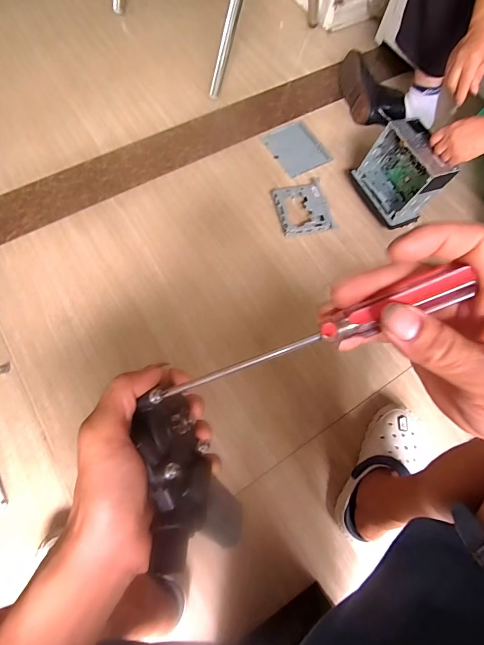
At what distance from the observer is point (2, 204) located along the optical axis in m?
0.846

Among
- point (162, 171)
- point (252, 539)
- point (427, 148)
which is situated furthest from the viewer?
point (162, 171)

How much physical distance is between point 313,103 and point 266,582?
1.281 meters

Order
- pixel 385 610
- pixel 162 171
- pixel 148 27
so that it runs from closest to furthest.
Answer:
pixel 385 610 < pixel 162 171 < pixel 148 27

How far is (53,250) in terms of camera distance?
2.646 ft

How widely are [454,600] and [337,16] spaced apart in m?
1.516

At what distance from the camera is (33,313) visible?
754mm

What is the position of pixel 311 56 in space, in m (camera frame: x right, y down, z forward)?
(0.251, -0.953, 1.152)

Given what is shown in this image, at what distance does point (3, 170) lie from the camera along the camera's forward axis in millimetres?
869

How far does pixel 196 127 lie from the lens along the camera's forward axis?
3.158ft

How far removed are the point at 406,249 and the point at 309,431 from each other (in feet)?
2.017

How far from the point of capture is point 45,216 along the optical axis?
0.851 metres

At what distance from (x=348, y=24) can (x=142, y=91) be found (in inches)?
29.26

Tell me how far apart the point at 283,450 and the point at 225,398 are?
16.5 centimetres

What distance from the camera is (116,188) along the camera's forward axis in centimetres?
87.8

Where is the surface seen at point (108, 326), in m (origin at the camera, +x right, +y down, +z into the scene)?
(-0.311, 0.008, 0.750)

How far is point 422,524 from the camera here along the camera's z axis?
38.7cm

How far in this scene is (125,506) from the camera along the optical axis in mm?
184

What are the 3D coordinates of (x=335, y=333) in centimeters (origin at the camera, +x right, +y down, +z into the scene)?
(5.4, 0.7, 18.5)

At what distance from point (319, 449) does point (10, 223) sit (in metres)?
0.950

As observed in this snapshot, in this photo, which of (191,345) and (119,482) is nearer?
(119,482)

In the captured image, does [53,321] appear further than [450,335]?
Yes

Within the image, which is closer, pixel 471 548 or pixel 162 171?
pixel 471 548
